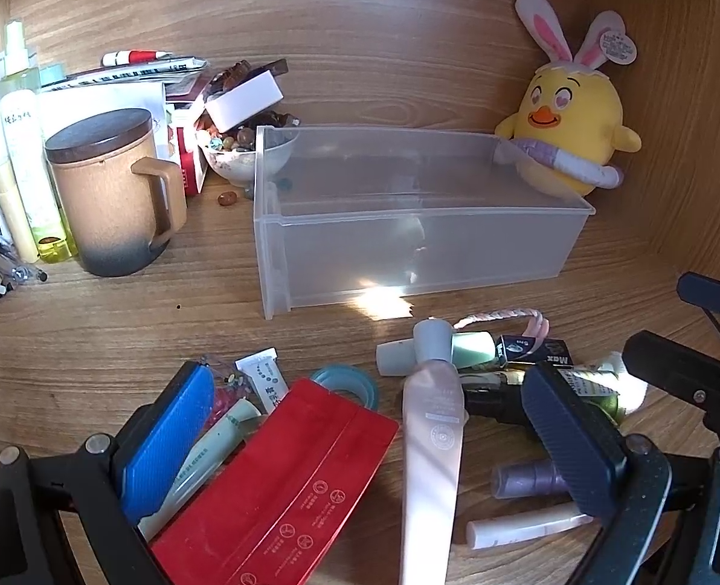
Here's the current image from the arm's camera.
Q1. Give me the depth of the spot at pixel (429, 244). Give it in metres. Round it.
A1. 0.24 m

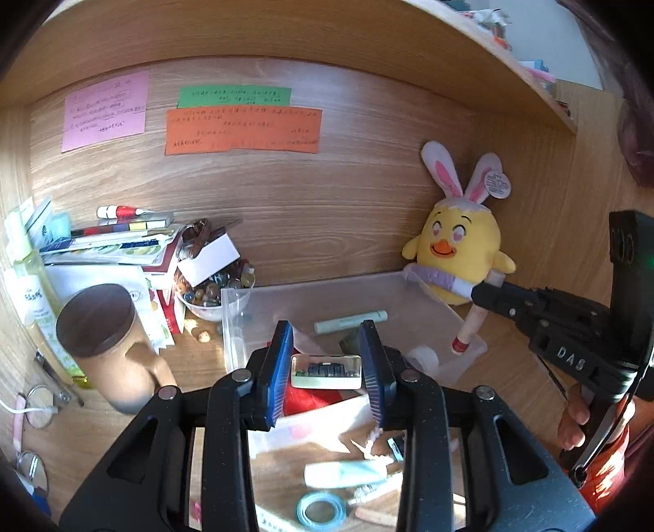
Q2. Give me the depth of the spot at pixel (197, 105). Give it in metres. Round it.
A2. 0.24 m

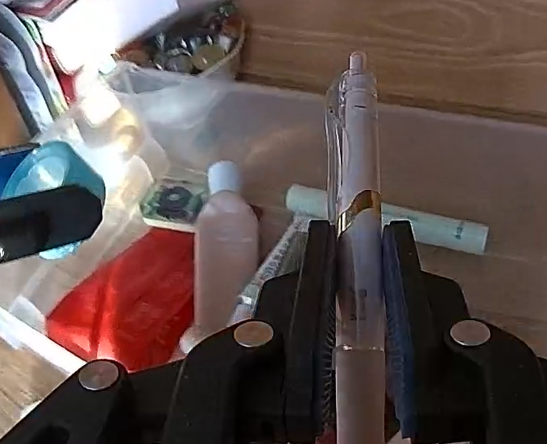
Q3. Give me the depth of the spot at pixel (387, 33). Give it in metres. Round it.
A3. 0.30 m

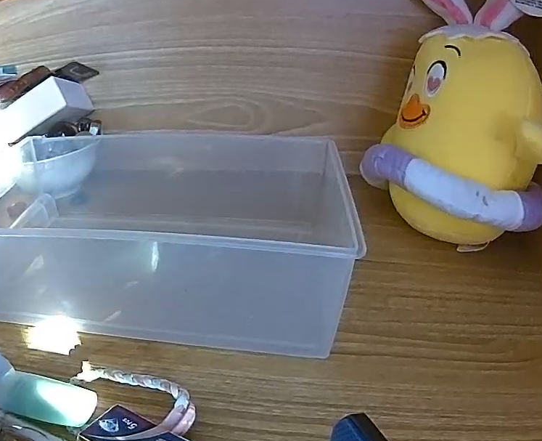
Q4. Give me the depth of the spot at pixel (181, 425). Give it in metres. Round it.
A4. 0.18 m

